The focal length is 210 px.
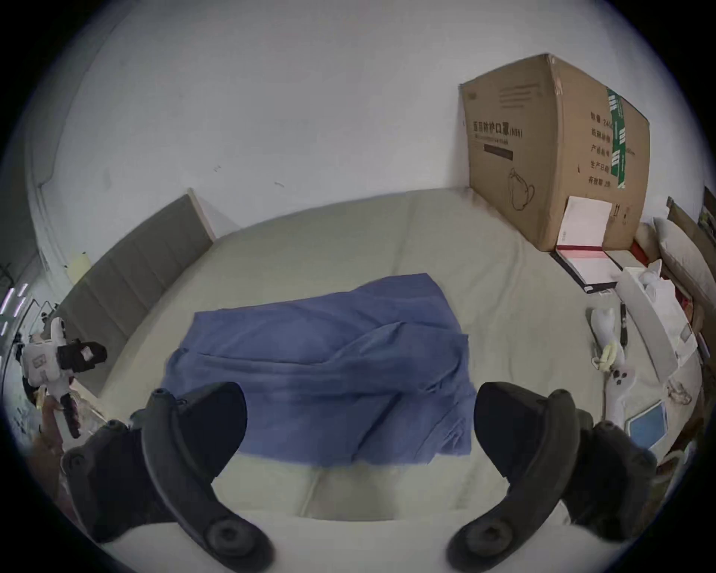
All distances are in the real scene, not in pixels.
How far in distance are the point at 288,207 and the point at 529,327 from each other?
1114 mm

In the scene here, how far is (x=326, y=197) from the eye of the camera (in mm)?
988

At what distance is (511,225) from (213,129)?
1.399 m

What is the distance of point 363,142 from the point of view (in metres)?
0.801

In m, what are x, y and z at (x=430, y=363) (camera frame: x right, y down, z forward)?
(0.101, 0.107, 0.270)

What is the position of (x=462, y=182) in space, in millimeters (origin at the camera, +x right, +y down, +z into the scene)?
(505, -501, 864)

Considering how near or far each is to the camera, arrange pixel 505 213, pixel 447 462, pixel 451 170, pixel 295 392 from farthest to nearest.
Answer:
pixel 451 170 > pixel 505 213 > pixel 295 392 > pixel 447 462

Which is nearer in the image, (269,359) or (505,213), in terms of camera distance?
(269,359)

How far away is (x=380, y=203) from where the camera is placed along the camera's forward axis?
837mm

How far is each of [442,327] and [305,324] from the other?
24.9 cm

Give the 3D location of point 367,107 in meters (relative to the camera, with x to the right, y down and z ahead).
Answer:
(0.039, -0.764, 0.690)

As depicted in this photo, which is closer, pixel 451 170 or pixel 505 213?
pixel 505 213

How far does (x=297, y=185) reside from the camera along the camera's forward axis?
0.953 meters

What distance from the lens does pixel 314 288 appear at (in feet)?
1.572

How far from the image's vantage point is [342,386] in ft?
0.911

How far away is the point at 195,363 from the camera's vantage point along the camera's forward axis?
1.205ft

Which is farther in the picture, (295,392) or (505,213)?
(505,213)

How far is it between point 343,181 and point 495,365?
954 millimetres

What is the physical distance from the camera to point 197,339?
0.431 metres

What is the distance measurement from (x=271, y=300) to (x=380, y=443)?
39.2 centimetres

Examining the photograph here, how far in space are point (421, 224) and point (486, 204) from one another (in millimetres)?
312

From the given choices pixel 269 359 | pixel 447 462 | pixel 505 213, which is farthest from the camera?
pixel 505 213

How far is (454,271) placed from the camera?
1.373 feet
